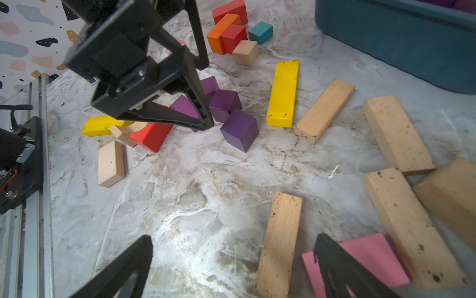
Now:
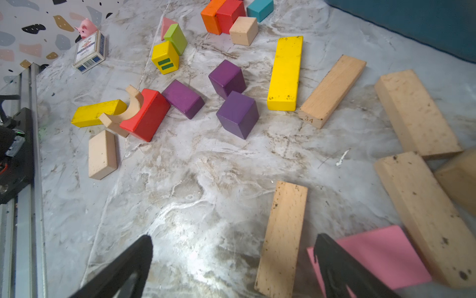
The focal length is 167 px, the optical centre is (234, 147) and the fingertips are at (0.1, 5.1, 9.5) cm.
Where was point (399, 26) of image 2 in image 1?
[383, 55]
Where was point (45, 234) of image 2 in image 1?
[53, 239]
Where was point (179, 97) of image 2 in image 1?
[185, 112]
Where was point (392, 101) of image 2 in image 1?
[377, 122]
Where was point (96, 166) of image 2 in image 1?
[105, 174]
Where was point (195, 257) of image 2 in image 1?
[198, 262]
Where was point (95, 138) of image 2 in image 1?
[105, 148]
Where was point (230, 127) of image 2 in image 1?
[232, 141]
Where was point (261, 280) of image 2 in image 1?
[260, 283]
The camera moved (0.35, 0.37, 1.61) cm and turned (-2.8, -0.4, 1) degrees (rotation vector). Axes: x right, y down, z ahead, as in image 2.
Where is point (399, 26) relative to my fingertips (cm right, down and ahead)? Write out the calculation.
Match in image 1: (383, 55)
Lens distortion: small, but non-square pixels can throw off triangulation
Estimated depth ≈ 17.0 cm
Right of the camera ≈ 16.9 cm
Down from the camera ≈ -11.5 cm
From the fingertips = (right, down, depth) - fingertips = (16.9, -11.5, 17.0) - (0.1, 5.1, 9.5) = (16.8, -16.6, 7.5) cm
Is that point where the fingertips would close? no
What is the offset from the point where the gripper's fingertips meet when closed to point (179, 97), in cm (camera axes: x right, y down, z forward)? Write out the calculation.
Match in image 1: (185, 112)
Lens distortion: small
Corrected for the turn = (185, 112) rotated by (2.8, 0.4, -1) degrees = (185, 104)
Parallax in y = 104 - 97 = 7 px, too small to triangulate
Estimated depth ≈ 21.5 cm
Right of the camera ≈ -7.1 cm
Down from the camera ≈ -6.0 cm
From the fingertips = (right, down, depth) - fingertips = (-7.1, -6.0, 21.5) - (0.1, 5.1, 9.5) = (-7.2, -11.1, 12.0) cm
Is that point where the fingertips would close? no
